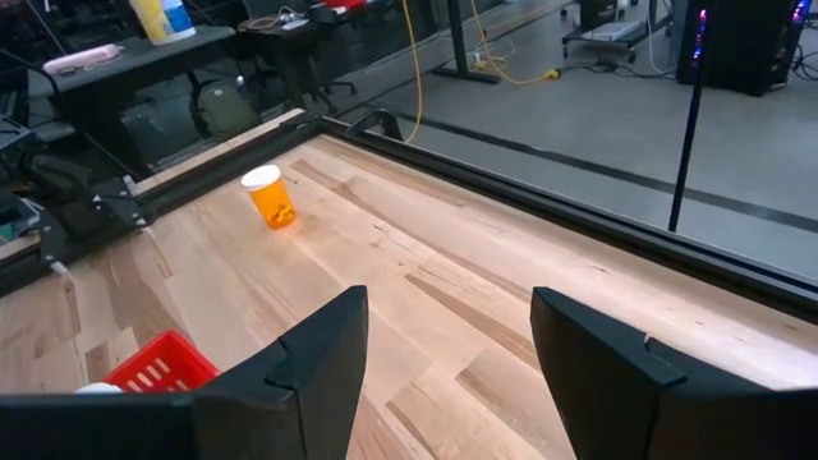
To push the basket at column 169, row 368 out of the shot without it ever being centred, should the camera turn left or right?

right

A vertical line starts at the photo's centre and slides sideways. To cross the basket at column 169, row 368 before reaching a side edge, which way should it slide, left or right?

left

